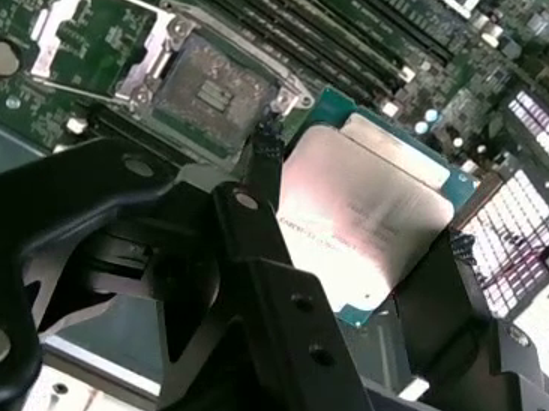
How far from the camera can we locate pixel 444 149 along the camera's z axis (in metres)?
0.368

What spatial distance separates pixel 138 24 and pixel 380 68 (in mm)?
139

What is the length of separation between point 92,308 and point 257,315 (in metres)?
0.036

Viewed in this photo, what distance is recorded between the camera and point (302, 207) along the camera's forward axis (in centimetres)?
14.4

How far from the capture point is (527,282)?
0.850 ft

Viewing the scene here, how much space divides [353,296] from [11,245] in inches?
3.68

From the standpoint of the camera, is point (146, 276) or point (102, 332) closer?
point (146, 276)

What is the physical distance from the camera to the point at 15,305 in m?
0.071

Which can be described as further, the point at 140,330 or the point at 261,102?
the point at 261,102

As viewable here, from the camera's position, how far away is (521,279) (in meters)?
0.267

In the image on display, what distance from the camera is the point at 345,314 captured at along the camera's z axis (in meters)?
0.155

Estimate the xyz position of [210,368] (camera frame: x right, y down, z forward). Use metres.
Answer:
(-0.010, 0.025, 0.090)

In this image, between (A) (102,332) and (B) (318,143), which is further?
(A) (102,332)

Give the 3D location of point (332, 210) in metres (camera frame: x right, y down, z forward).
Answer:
(0.014, 0.001, 0.145)

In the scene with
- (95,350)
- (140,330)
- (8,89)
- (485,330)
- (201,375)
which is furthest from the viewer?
(8,89)

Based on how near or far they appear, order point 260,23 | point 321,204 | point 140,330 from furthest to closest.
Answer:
point 260,23, point 140,330, point 321,204

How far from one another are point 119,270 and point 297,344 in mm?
40

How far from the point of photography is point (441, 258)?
141 mm

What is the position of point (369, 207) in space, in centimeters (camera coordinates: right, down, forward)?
(2.3, 0.1, 14.5)

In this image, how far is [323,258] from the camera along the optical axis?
14.7 centimetres

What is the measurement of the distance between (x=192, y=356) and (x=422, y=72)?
0.956 ft

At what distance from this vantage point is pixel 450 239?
0.464 ft
